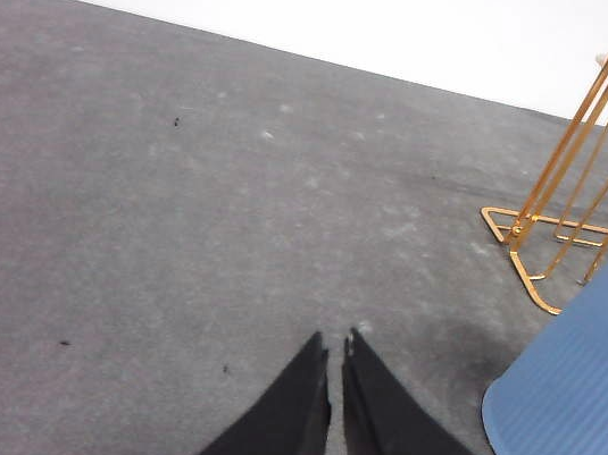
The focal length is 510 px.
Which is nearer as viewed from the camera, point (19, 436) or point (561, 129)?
point (19, 436)

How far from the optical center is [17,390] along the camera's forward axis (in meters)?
0.219

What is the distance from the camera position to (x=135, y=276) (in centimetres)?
28.7

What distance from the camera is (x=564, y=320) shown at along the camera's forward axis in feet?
0.729

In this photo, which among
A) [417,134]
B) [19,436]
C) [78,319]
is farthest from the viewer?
[417,134]

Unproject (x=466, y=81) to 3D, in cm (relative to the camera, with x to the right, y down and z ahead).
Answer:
(22.7, -20.5, 71.1)

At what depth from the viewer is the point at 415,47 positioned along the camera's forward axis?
68.6 centimetres

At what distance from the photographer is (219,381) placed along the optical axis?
0.243m

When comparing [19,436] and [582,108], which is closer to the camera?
[19,436]

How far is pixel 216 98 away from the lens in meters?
0.510

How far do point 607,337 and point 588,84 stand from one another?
25.19 inches

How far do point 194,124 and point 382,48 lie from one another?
342 millimetres

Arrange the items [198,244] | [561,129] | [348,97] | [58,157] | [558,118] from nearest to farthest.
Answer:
[198,244] → [58,157] → [348,97] → [561,129] → [558,118]

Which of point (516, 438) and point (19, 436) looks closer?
point (19, 436)

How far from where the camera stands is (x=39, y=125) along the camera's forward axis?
1.289 ft

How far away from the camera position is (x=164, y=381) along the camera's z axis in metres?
0.237

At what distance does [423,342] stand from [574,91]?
0.590 meters

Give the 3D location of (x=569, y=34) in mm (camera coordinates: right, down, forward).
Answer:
(356, -259, 674)

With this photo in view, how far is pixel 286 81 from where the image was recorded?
60.1 centimetres

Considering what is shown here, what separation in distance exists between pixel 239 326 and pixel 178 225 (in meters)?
0.092

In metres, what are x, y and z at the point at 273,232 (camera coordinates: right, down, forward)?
(-0.021, 0.003, 0.350)

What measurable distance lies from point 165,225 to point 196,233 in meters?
0.019

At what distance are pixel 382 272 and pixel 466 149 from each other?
10.90 inches
